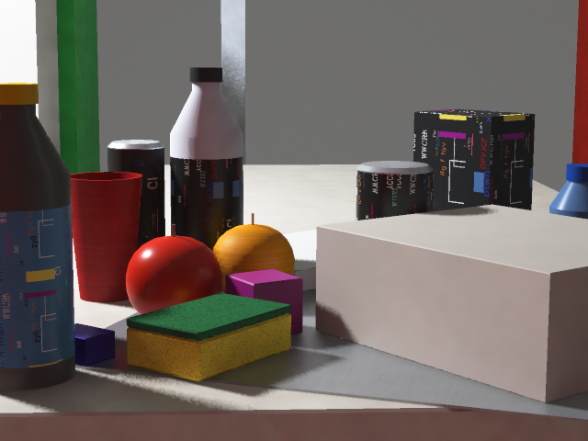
From the lens, the bottle at column 206, row 163 is about 41.9 inches away.
From the lens, the box at column 464, row 294 is about 31.5 inches away.
Between point column 432, row 303 and the cup at column 105, row 231, the nearer to the camera turns out to be point column 432, row 303.
The camera is separated from the sponge at column 208, row 335 by 31.4 inches.
Between point column 513, row 183 and point column 540, row 270, the more distant from the lens is point column 513, row 183.
In this image, the depth of point column 32, row 107 is roughly 30.6 inches.
Out of point column 446, row 199 and point column 50, row 94, the one further from the camera is point column 50, row 94.
The distance from the camera to point column 82, row 308 is 40.1 inches.
